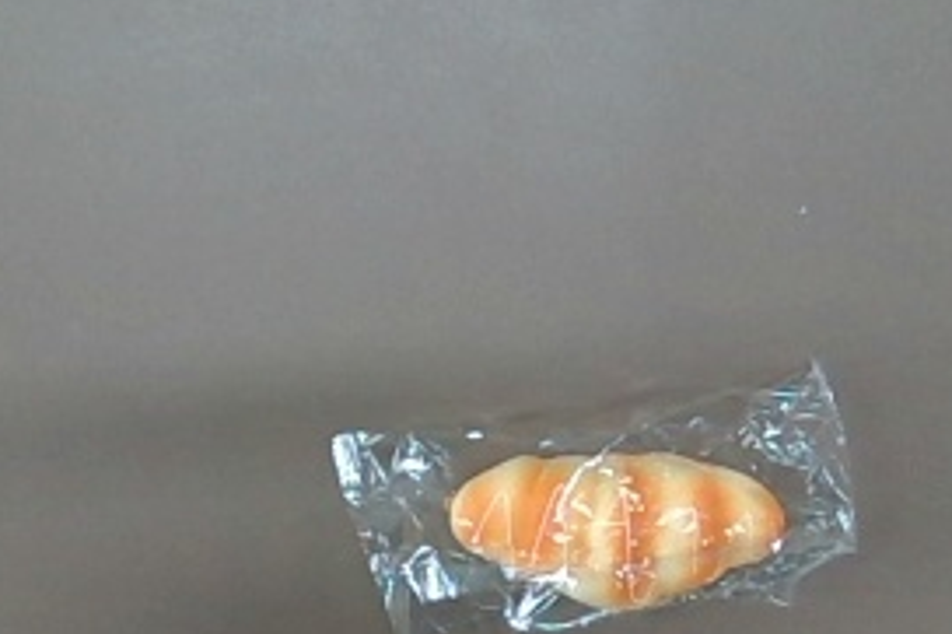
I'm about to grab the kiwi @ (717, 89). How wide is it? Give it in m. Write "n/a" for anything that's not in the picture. n/a
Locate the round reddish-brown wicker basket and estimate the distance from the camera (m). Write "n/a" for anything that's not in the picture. n/a
